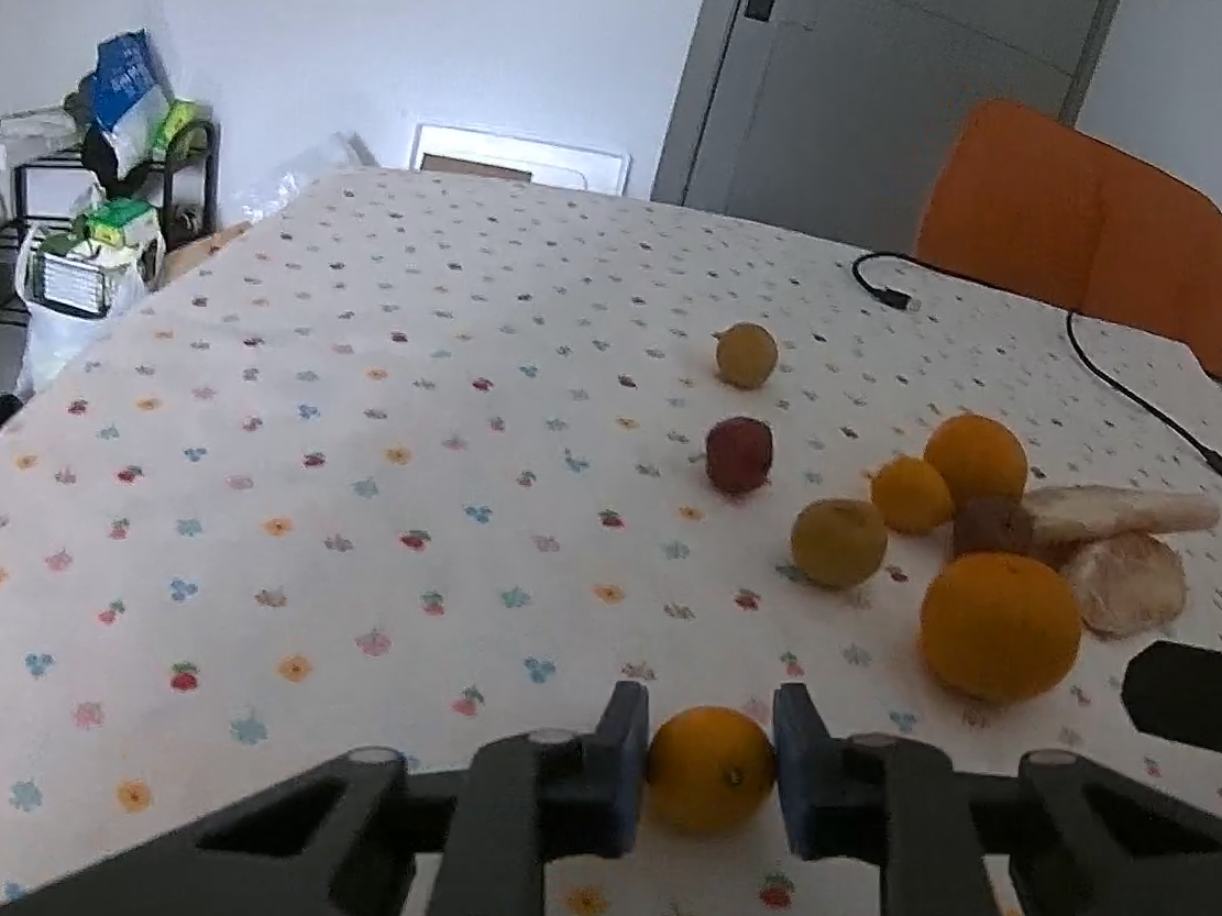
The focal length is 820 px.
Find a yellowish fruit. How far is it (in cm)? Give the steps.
Location: (747, 353)
Endpoints: (747, 323), (747, 390)
Size in the image = 390 − 323 = 67 px
Real size ≈ 2.6 cm
Distance = focal length × real size ÷ size in the image = 820 × 2.6 ÷ 67 = 31.8 cm
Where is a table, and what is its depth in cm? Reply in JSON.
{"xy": [306, 458], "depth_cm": 21.2}
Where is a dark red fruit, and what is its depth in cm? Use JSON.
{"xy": [738, 454], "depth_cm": 24.9}
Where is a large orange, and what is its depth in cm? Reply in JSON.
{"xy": [1000, 625], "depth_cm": 19.0}
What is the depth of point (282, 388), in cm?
23.5
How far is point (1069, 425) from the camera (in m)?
0.390
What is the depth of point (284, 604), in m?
0.167
